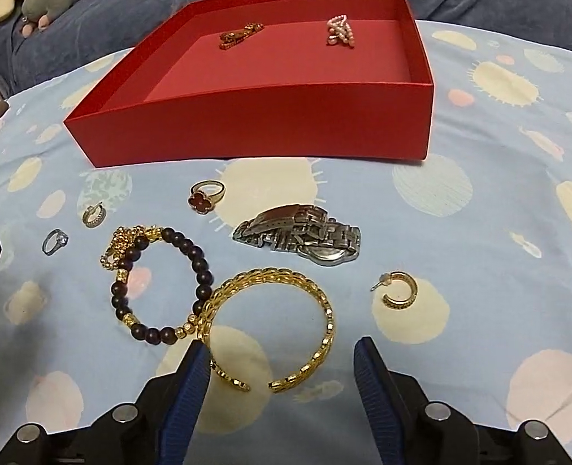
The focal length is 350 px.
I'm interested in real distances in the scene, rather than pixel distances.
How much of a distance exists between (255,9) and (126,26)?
0.644 metres

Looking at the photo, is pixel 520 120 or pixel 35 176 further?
pixel 35 176

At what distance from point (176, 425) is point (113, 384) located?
8.5 cm

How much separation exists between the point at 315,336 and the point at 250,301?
3.4cm

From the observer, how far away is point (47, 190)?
0.790 feet

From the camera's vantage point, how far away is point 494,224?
15.9 cm

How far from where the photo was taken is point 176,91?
28.8cm

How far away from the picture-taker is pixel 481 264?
14.8 centimetres

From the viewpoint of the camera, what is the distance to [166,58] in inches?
12.37

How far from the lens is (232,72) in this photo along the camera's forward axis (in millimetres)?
290

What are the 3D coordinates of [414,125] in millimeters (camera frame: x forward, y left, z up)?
(165, -66, 56)

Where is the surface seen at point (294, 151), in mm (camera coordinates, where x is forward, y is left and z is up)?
(200, -5, 47)

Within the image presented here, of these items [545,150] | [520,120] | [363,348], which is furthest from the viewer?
[520,120]

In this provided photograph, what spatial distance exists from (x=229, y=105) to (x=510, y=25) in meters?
0.779

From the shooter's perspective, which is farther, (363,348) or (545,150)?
(545,150)

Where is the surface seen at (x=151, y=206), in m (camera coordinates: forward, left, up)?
(0.204, 0.083, 0.017)

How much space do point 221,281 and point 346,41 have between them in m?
0.246

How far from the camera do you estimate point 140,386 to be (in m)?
0.137

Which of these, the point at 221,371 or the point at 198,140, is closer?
the point at 221,371

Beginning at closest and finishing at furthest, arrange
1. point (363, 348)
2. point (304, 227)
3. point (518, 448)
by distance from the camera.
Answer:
point (518, 448) → point (363, 348) → point (304, 227)

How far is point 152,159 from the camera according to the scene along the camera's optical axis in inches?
8.87

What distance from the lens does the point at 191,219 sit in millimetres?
192

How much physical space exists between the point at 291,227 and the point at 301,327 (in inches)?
1.85
